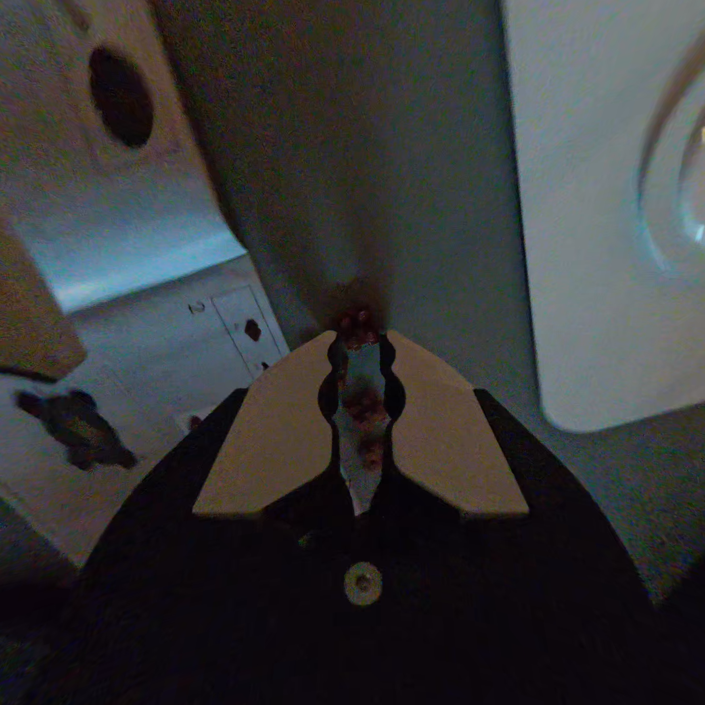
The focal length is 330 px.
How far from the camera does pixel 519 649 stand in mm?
41

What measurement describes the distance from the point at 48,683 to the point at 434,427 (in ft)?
0.246

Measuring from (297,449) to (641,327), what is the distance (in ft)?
0.540

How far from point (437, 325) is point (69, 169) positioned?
0.469 feet

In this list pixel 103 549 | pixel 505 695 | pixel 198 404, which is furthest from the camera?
pixel 198 404

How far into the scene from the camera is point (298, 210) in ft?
0.410

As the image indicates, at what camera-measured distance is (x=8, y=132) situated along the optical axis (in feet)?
0.356

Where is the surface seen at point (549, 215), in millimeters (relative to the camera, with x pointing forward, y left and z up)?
(124, -77, 53)

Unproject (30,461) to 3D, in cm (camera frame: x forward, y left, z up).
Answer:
(17.0, 16.1, -5.5)

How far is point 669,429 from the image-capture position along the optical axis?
0.569 ft

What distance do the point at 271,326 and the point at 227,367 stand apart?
0.030 metres

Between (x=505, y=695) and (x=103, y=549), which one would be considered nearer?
(x=505, y=695)

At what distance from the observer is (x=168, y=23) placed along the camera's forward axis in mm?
103

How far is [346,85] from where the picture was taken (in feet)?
0.360

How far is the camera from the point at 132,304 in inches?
5.44

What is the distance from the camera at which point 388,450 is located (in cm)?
7.5

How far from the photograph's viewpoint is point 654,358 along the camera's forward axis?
0.151m

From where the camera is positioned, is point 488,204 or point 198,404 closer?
point 488,204

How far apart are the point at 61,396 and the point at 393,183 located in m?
0.174

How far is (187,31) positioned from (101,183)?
0.054 metres

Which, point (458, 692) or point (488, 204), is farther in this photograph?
point (488, 204)

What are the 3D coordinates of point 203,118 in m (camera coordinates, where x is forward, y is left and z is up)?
(0.113, 0.049, 0.079)

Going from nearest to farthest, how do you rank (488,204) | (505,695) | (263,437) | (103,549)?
1. (505,695)
2. (103,549)
3. (263,437)
4. (488,204)
